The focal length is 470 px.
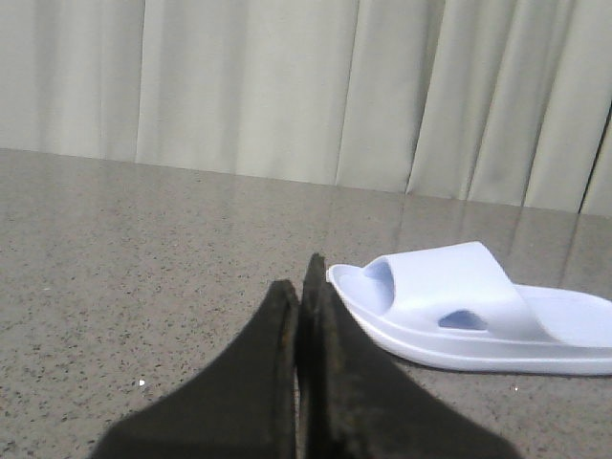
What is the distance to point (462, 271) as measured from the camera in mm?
336

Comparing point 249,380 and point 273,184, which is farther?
point 273,184

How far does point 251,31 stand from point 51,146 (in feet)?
1.186

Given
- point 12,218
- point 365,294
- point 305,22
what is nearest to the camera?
point 365,294

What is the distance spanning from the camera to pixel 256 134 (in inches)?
29.15

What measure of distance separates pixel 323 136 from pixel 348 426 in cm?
69.4

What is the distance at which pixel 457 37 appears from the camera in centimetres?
69.6

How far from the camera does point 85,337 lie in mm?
294

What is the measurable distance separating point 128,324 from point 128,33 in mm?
520

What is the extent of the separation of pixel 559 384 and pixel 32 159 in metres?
0.717

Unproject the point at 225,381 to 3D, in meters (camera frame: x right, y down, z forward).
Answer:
(-0.012, 0.026, 0.072)

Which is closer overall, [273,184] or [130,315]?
[130,315]

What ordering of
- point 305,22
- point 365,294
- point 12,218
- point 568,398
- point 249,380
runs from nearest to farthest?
point 249,380, point 568,398, point 365,294, point 12,218, point 305,22

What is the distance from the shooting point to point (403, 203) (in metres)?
0.712

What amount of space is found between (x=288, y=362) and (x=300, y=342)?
2.7cm

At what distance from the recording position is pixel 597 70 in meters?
0.718

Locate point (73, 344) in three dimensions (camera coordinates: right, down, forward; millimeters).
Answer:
(-141, 82, 286)

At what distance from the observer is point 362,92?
0.722 m

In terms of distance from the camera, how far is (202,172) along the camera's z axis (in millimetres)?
747

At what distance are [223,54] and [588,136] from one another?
584 mm

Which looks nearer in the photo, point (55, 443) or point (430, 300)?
point (55, 443)

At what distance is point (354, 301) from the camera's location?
332 mm

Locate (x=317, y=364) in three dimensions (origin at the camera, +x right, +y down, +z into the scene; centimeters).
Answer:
(0.2, 3.0, 9.2)
